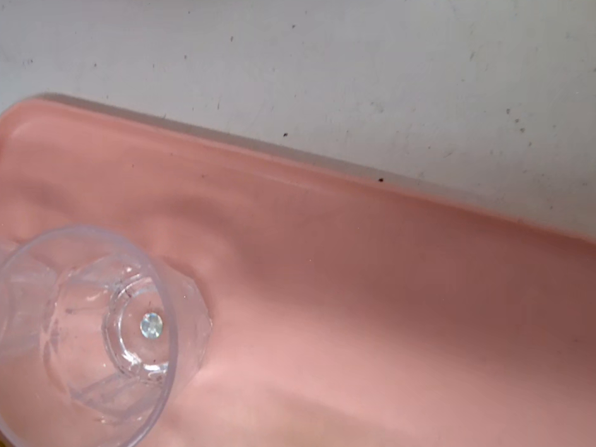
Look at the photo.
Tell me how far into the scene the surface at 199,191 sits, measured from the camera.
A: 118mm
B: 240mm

B

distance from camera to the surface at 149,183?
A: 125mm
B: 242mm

B

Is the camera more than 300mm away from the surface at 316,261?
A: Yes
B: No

B

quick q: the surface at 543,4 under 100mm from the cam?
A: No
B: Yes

A

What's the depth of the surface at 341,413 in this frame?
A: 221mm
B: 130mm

A

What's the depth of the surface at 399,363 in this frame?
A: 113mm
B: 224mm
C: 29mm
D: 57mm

B

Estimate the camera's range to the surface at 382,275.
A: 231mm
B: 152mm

A

